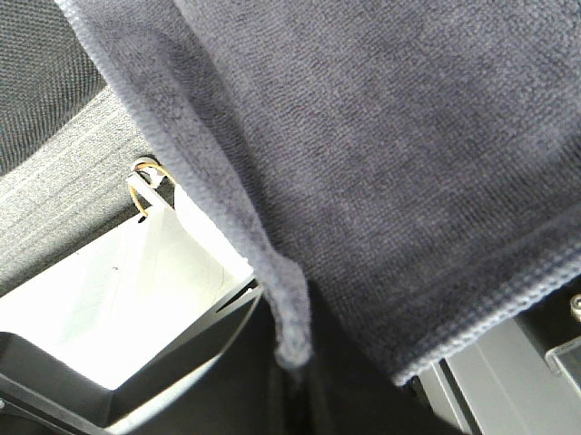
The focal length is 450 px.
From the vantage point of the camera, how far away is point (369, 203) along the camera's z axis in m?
0.123

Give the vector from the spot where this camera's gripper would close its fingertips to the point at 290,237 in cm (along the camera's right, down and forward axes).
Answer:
(0.1, -2.1, 0.4)

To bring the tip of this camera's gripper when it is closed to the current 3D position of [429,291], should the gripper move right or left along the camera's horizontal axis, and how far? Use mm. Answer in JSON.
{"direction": "right", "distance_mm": 35}

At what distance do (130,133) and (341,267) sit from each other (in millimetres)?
791

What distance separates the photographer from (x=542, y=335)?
7.47 inches

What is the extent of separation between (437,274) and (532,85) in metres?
0.058

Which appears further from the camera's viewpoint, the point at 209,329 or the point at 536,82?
the point at 209,329

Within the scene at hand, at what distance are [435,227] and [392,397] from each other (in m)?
0.058

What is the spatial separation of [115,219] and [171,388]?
0.745 m

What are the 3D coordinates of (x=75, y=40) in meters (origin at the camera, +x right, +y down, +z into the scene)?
(-0.086, -0.063, 0.182)

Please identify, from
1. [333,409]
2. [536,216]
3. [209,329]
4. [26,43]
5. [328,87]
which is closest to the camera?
[333,409]

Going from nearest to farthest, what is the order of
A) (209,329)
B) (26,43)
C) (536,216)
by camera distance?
1. (536,216)
2. (26,43)
3. (209,329)

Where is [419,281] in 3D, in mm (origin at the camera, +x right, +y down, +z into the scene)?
(33, 21, 113)

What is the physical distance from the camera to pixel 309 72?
0.140 metres

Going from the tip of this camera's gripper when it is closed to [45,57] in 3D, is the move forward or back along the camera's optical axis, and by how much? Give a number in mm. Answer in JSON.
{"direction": "forward", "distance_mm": 64}

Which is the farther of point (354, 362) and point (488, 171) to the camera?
point (488, 171)

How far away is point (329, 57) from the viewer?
0.460 ft

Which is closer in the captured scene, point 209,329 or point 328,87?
point 328,87

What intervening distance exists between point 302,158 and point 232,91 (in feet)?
0.109

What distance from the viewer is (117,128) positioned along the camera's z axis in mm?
824

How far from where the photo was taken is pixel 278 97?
0.140 m

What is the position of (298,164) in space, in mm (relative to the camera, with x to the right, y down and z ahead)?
(3, -10, 132)

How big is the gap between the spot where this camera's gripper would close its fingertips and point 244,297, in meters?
0.160

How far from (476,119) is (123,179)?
2.789 ft

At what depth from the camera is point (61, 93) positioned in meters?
0.196

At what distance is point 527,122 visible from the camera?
4.73 inches

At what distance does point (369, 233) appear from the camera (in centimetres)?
12.1
